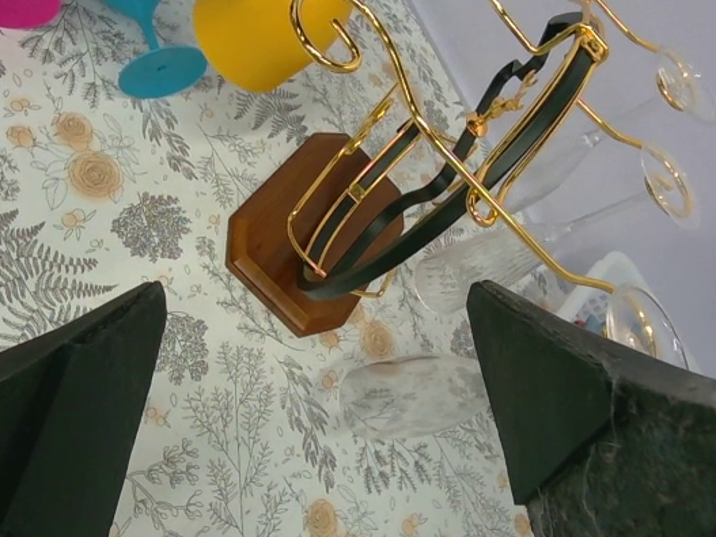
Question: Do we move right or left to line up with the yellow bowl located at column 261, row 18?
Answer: Left

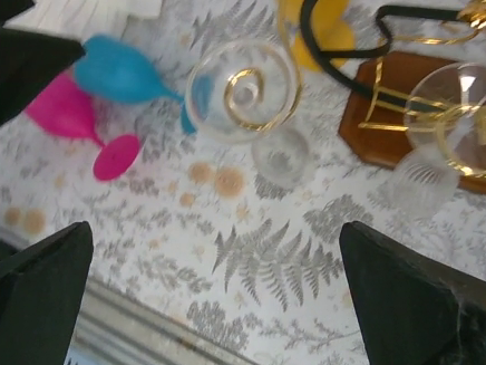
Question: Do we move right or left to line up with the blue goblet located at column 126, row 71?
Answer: Left

